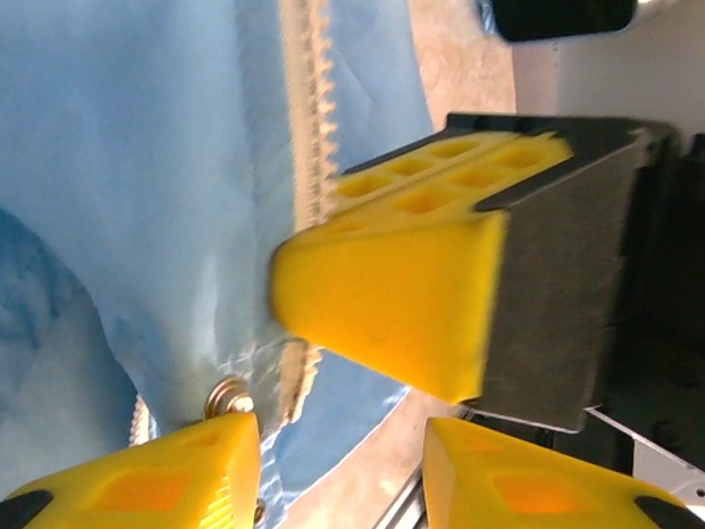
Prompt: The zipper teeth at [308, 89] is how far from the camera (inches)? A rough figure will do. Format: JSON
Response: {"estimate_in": 4}

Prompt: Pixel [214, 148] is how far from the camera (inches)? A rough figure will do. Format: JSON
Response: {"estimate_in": 3}

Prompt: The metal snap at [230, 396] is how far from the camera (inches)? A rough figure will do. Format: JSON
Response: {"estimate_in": 4}

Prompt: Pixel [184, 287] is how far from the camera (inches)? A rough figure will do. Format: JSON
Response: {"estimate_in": 4}

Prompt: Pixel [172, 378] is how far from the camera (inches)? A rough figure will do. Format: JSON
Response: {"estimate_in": 4}

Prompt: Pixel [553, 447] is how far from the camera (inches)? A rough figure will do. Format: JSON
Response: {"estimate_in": 18}

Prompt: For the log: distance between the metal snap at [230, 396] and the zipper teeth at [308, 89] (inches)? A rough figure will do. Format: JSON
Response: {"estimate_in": 2}

